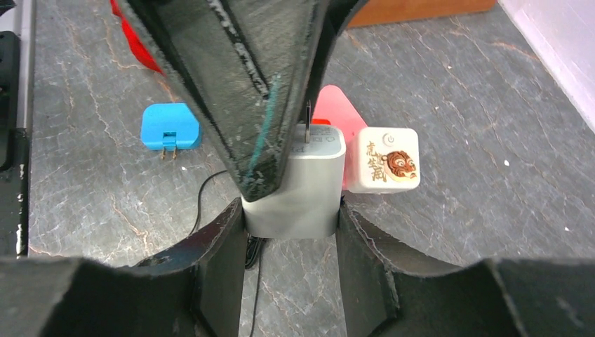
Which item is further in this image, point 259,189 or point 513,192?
point 513,192

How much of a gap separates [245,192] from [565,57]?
57.1 cm

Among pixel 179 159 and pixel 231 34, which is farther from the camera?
pixel 179 159

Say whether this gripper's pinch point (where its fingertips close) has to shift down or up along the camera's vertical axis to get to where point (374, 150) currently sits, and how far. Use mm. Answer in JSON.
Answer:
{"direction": "up", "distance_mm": 34}

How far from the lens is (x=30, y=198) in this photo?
0.320 m

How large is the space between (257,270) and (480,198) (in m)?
0.276

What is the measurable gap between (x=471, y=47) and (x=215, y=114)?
495 millimetres

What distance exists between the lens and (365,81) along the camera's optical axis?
416 mm

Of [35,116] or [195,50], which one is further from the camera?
[35,116]

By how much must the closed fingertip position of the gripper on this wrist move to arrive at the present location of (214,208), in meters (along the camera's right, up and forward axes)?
(-0.088, -0.026, 0.183)

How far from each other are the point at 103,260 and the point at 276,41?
0.314 metres

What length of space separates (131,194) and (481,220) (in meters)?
0.398

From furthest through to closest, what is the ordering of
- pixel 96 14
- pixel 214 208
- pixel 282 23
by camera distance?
pixel 96 14, pixel 214 208, pixel 282 23

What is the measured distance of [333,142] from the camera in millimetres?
116

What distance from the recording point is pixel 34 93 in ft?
1.210

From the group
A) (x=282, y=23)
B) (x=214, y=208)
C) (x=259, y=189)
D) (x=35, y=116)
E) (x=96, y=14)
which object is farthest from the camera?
(x=96, y=14)

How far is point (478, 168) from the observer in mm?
378

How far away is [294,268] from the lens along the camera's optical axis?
1.030 feet

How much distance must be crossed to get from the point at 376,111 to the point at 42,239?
1.320 feet

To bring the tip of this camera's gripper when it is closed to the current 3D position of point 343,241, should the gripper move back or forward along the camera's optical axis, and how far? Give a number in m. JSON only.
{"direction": "back", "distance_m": 0.031}

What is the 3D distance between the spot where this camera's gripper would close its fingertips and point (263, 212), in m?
0.028

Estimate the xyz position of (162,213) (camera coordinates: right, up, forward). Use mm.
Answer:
(-144, -48, 325)

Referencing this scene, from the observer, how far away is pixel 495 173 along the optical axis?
1.237ft

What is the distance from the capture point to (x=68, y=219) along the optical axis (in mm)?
315

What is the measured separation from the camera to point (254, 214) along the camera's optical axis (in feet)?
0.412

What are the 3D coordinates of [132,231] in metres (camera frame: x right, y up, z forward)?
(-0.171, -0.065, 0.316)

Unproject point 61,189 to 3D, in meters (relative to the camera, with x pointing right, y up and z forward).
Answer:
(-0.255, -0.021, 0.326)
